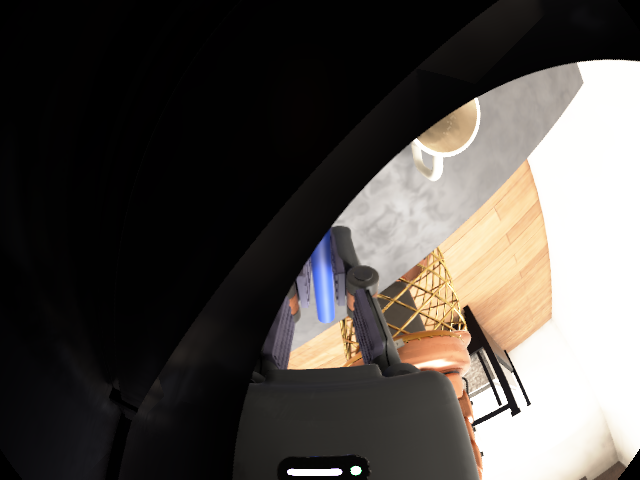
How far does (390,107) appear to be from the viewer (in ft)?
0.087

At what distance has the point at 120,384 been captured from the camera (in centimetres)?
13.1

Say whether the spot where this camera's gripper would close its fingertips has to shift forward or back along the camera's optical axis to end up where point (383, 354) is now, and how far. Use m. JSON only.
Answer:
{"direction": "back", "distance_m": 0.063}

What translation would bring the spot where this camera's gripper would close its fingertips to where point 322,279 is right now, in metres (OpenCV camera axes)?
(0.001, 0.015, 0.011)

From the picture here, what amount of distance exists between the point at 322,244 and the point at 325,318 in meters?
0.068

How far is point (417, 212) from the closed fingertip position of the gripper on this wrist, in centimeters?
24.8

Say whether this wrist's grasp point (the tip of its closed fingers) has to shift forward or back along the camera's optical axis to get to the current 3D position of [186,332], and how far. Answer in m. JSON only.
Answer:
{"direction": "back", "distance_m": 0.070}

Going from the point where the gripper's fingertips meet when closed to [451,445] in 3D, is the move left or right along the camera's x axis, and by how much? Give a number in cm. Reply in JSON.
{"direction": "right", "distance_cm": 2.8}

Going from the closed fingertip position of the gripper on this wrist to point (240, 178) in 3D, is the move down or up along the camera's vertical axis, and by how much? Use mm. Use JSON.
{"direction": "up", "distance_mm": 21}

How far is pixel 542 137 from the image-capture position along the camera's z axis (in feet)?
0.804

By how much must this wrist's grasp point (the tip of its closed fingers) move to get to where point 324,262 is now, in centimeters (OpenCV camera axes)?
(0.2, 0.4, 0.4)

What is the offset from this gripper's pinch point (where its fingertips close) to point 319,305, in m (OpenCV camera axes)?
(-0.001, 0.037, 0.026)

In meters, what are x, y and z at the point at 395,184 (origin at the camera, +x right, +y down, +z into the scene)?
(0.105, -0.077, 0.303)

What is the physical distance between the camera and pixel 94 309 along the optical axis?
0.257 feet

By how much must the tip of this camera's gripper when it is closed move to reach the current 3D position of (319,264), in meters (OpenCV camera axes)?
(-0.001, 0.005, 0.005)

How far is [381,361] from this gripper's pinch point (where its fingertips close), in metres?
0.075

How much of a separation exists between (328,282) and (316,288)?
0.010 metres

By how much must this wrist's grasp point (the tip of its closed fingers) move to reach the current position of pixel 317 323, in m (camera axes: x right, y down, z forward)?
(-0.006, 0.166, 0.329)

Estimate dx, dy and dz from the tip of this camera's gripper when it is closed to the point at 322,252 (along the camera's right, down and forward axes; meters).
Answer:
(0.001, -0.003, 0.000)
